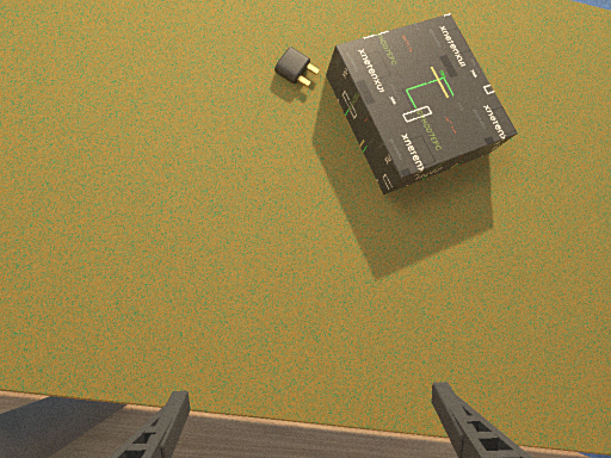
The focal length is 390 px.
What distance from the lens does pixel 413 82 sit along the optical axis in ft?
1.522

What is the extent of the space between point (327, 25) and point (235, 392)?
477mm

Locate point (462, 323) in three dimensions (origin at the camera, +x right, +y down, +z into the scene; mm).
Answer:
(185, 112, 463)

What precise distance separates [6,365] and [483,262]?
0.529 m

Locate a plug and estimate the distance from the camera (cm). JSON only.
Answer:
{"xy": [295, 67], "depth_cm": 49.0}

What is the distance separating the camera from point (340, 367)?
1.408ft

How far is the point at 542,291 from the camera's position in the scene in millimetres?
488

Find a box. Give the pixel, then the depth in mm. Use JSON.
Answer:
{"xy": [417, 101], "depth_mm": 458}

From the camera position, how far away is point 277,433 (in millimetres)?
858

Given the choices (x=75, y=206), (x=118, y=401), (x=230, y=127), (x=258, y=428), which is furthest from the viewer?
(x=258, y=428)

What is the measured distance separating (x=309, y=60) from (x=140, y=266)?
32.3cm

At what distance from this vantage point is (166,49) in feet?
1.606

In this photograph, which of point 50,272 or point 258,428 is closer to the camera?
point 50,272

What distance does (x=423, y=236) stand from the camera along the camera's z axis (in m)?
0.482

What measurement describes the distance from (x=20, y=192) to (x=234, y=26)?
0.323 m

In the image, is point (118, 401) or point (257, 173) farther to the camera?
point (257, 173)

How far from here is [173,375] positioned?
402 mm

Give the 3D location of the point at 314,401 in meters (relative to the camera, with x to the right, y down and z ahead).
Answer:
(0.009, 0.183, 0.417)

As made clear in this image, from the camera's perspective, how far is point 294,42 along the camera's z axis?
1.709 feet
